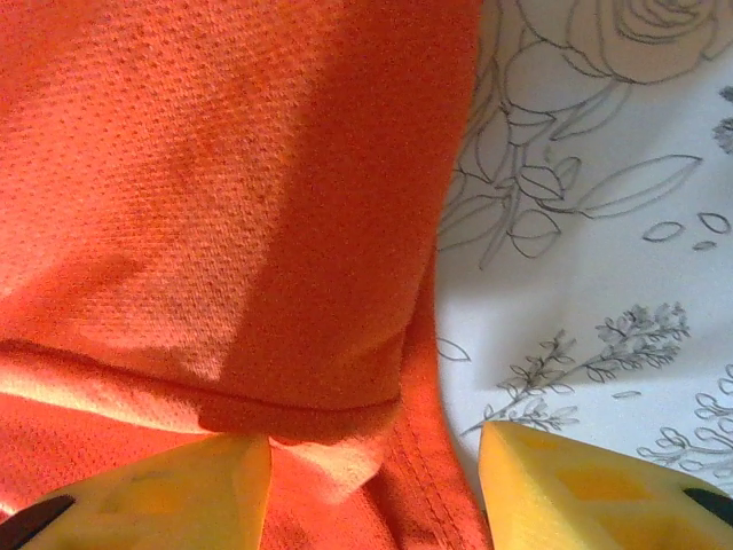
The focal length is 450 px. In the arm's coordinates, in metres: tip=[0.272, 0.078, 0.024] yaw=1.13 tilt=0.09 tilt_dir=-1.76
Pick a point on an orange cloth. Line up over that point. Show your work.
Orange cloth: pixel (225, 171)
Where the gripper would land: (375, 445)
Gap right in the picture ≈ -0.024 m
Gap up in the picture ≈ 0.056 m
Picture right, in the arm's axes = (cos(yaw), sin(yaw)) = (cos(1.13), sin(1.13)) = (0.427, 0.904)
Picture up, in the arm's axes = (-sin(yaw), cos(yaw)) = (-0.904, 0.427)
Move = gap right × picture right + gap up × picture up = -0.024 × (0.427, 0.904) + 0.056 × (-0.904, 0.427) = (-0.061, 0.002) m
Goal = tip + move = (0.272, 0.078) + (-0.061, 0.002) = (0.211, 0.080) m
Distance to move = √((-0.061)² + 0.002²) = 0.061 m
Lined up to begin with (within 0.02 m)? 0.061 ≥ 0.02, so no
